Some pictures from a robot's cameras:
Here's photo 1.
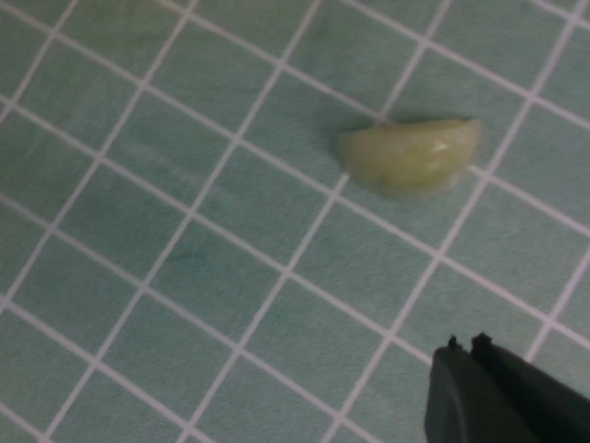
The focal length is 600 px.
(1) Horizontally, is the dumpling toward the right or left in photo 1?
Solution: right
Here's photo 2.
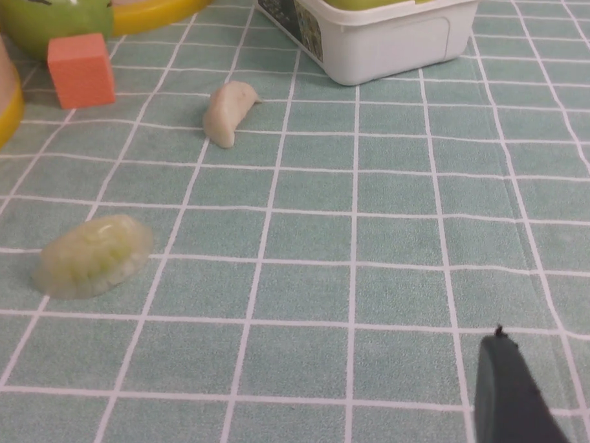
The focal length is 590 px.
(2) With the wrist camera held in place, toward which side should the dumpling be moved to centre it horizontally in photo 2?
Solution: right
